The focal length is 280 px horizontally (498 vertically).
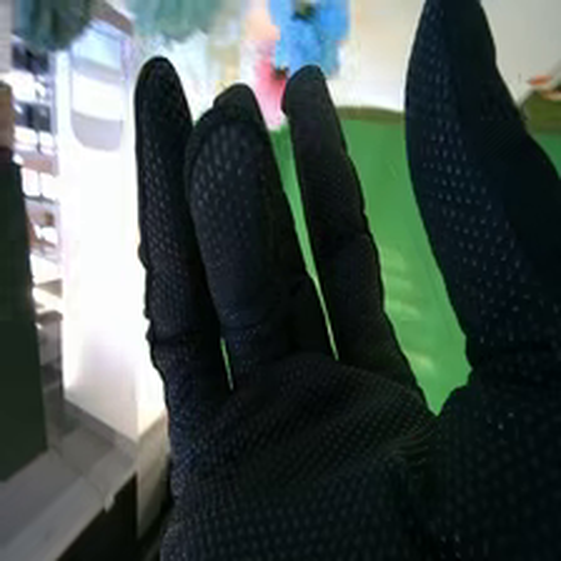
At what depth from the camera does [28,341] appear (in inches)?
23.78

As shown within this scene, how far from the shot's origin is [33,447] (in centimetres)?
62.8

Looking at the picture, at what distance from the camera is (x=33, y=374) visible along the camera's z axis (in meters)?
0.62

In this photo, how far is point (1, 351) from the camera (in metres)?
0.57

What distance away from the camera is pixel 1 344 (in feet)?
1.85

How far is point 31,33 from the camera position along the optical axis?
13.4 centimetres

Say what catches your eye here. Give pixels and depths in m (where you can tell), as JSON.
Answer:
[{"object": "pink flower", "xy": [269, 86], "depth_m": 0.216}, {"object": "teal flower", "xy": [176, 16]}, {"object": "blue flower", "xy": [314, 36]}]

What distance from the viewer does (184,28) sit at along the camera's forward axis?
130mm
